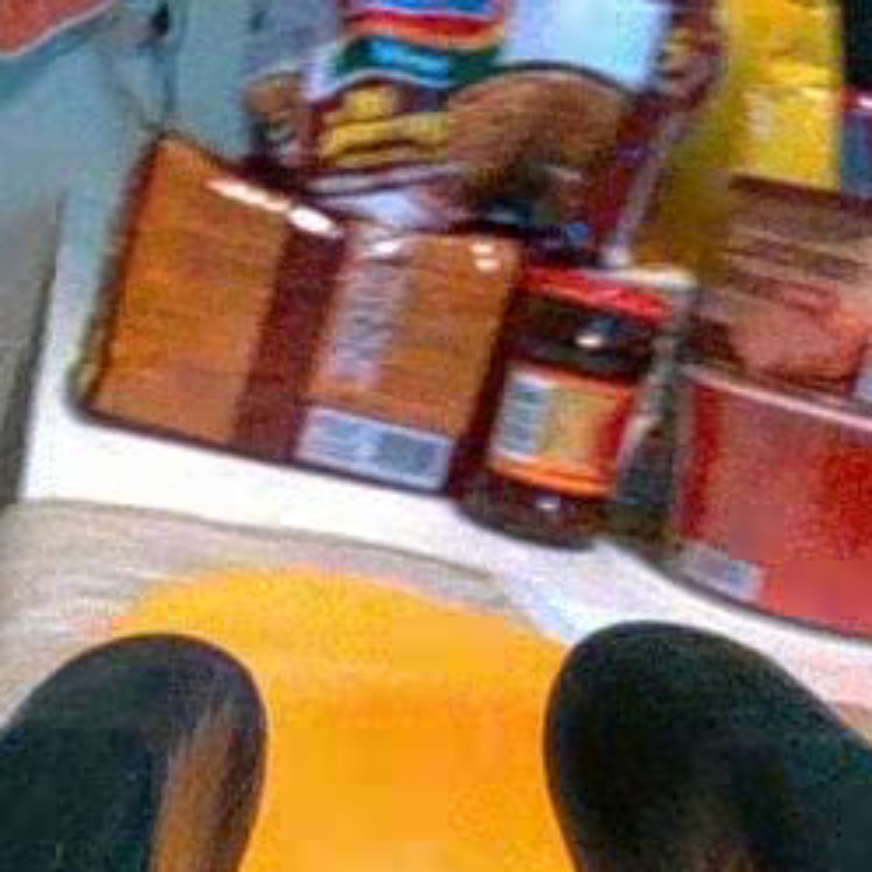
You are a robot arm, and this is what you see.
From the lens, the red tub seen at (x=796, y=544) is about 52.7 cm away.
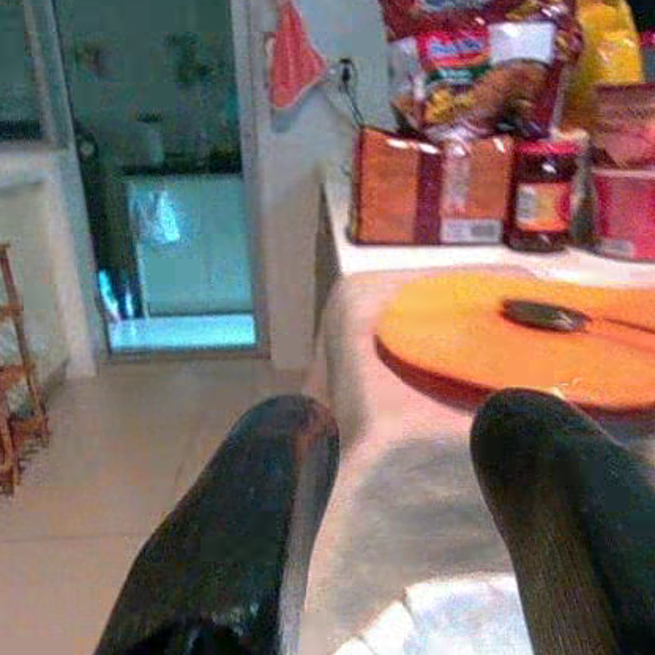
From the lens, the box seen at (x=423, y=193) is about 66.8 cm away.
